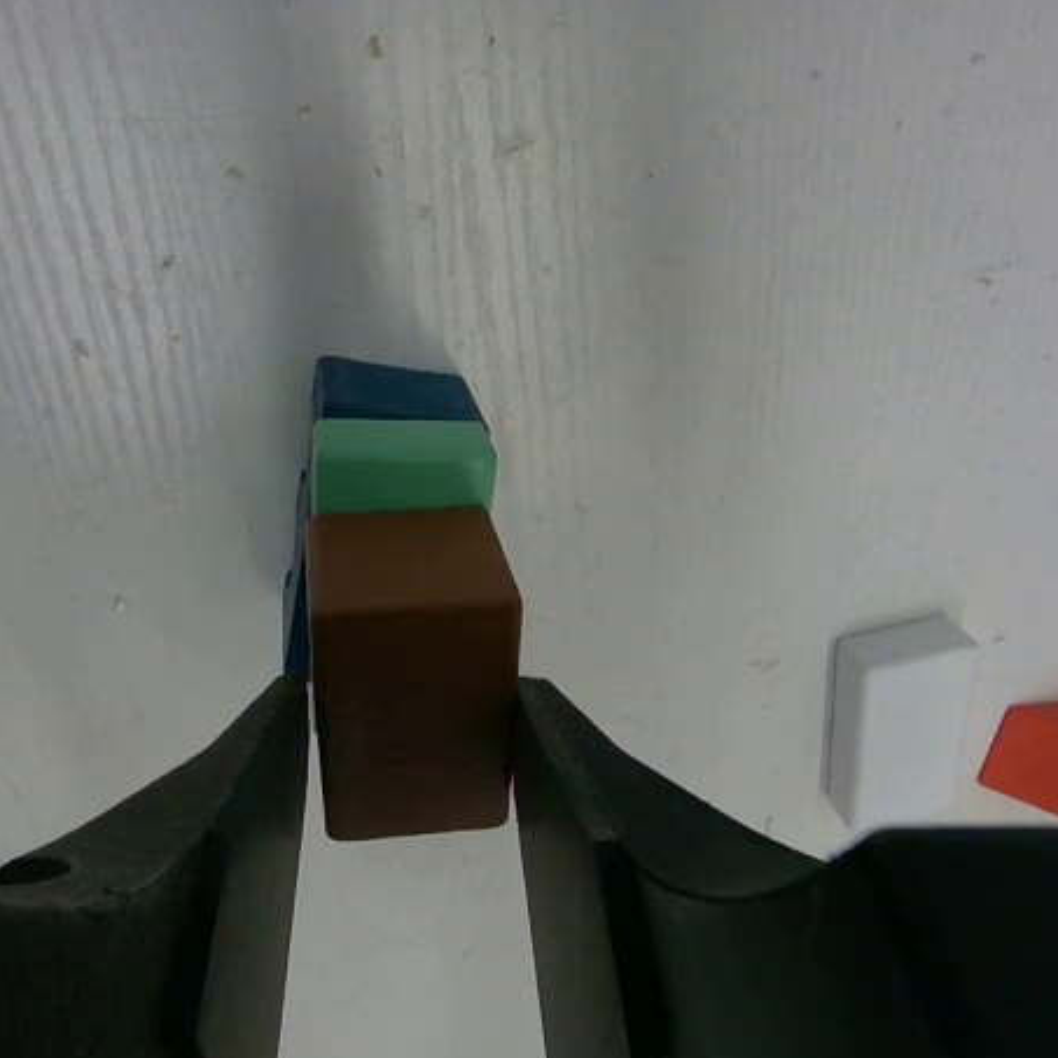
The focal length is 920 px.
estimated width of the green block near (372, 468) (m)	0.015
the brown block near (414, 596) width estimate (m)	0.029
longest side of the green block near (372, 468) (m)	0.029
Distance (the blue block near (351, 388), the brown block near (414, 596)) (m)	0.055
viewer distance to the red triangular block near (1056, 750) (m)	0.252
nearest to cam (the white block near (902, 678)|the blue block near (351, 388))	blue block
